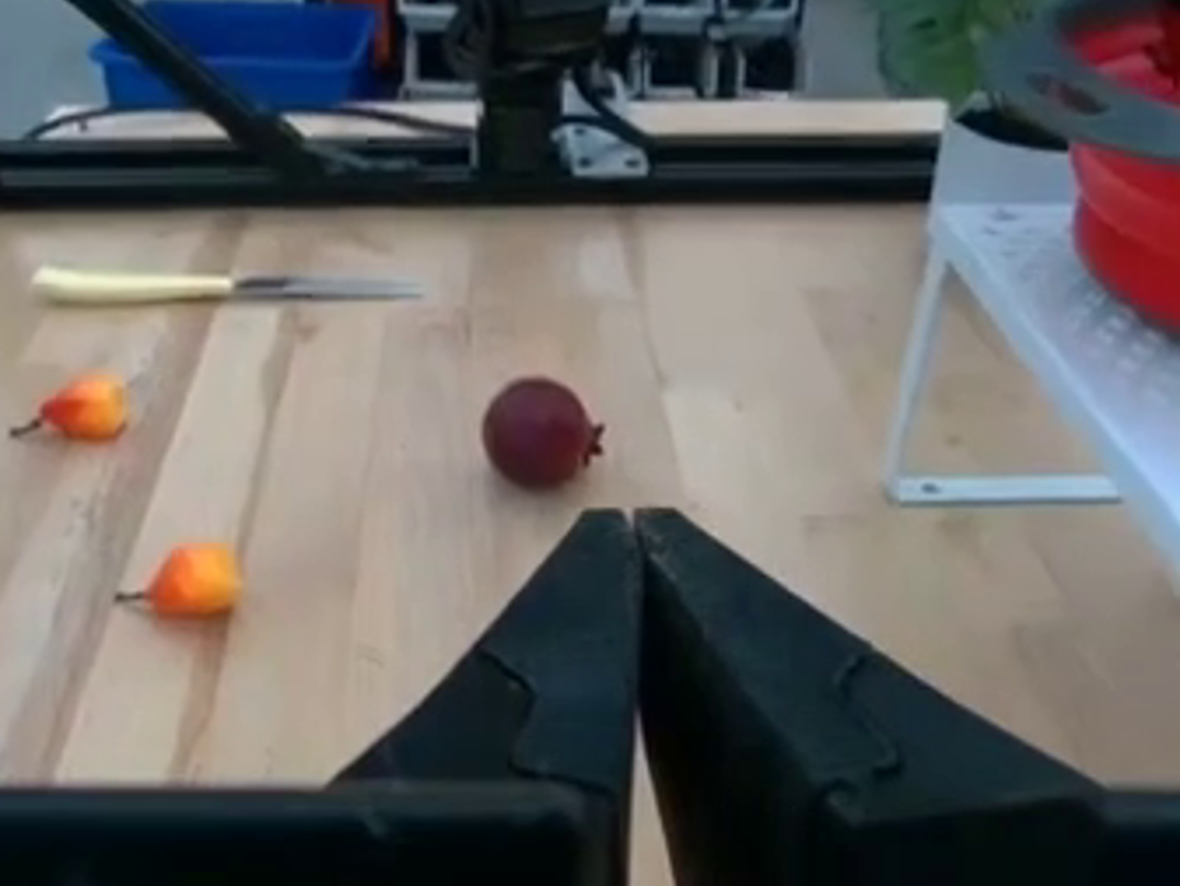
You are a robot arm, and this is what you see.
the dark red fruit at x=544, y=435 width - 5 cm
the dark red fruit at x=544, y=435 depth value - 48 cm
